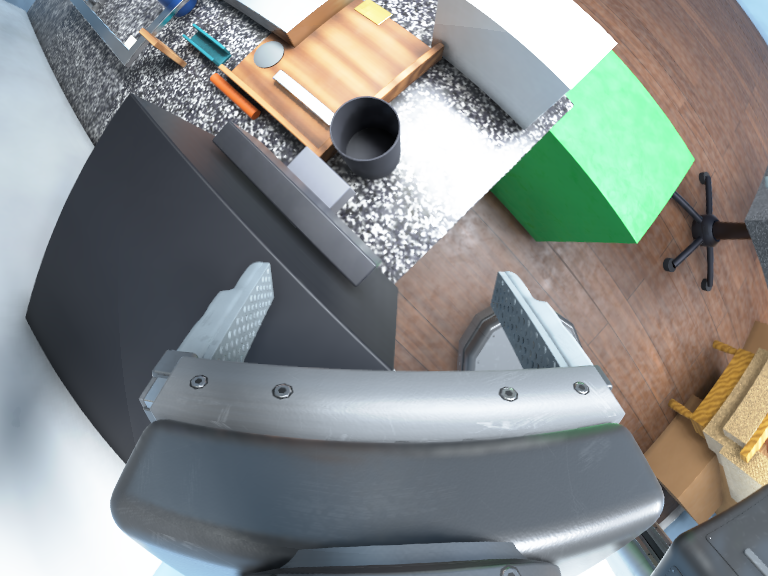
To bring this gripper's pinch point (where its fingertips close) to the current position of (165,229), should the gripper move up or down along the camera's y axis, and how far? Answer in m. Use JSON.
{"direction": "up", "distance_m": 0.036}

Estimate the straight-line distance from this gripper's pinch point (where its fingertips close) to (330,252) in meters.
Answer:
0.102

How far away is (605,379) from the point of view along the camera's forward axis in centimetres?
8.9

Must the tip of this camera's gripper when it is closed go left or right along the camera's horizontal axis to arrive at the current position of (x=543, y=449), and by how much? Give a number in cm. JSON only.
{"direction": "right", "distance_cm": 3.1}

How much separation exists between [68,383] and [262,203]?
0.258 m

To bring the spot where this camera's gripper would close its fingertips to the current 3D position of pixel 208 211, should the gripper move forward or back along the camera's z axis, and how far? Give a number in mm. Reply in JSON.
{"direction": "forward", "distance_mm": 19}

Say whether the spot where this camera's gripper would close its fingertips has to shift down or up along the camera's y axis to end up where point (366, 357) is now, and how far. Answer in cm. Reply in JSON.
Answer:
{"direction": "down", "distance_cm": 4.1}

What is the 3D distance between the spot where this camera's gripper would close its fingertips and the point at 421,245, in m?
0.383

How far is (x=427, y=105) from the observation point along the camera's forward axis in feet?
1.653

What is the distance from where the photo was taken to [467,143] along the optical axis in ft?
1.672

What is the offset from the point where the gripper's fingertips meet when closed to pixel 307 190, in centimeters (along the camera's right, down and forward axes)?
(-6.7, -8.4, 12.0)

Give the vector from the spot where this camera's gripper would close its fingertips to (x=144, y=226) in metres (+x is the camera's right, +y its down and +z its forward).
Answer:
(-0.162, -0.040, 0.023)

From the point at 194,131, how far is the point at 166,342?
7.38 inches

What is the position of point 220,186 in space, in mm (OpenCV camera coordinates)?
(-106, -66, 196)

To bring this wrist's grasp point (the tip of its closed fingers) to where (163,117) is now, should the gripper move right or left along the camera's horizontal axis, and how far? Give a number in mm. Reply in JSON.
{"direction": "left", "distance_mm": 171}

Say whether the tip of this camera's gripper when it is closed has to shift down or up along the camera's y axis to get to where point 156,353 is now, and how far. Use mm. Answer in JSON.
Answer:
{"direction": "down", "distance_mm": 48}

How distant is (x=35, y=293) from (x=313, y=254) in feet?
0.944

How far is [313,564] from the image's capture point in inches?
1.41

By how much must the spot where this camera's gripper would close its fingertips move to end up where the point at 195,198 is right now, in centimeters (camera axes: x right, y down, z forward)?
(-11.7, -5.4, 1.9)

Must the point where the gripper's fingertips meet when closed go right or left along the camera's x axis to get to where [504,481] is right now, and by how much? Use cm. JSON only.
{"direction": "right", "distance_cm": 2.1}
